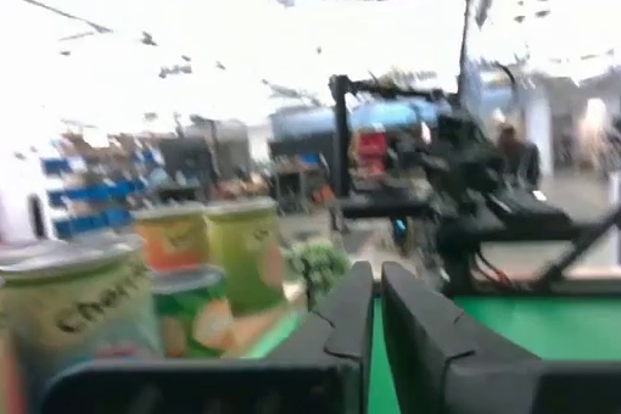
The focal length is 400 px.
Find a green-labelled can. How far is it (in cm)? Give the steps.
Location: (244, 231)
Edges: (211, 261), (281, 252)
Span in the image = sqrt((281 - 211)**2 + (261 - 252)**2) = 71 px
Physical span ~ 6.4 cm
Distance from the camera = focal length * physical span / span in the image = 400 * 6.4 / 71 = 36.1 cm
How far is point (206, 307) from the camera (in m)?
0.273
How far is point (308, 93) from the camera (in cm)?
534.6
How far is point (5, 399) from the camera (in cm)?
15.8
